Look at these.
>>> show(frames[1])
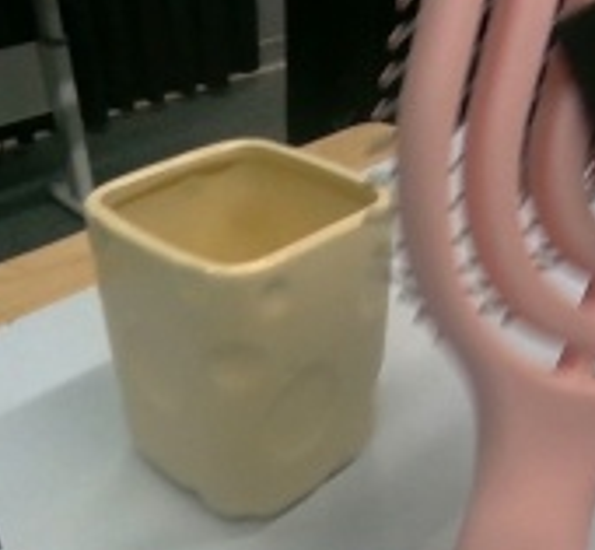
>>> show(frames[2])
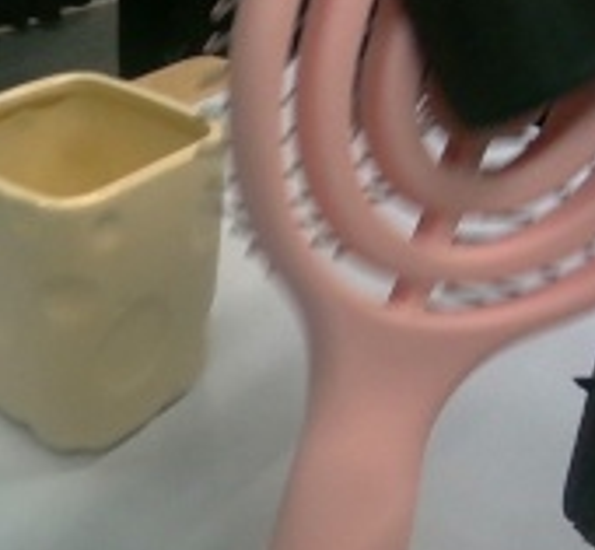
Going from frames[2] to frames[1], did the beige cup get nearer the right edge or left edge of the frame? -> right edge
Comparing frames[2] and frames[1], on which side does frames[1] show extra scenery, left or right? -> left
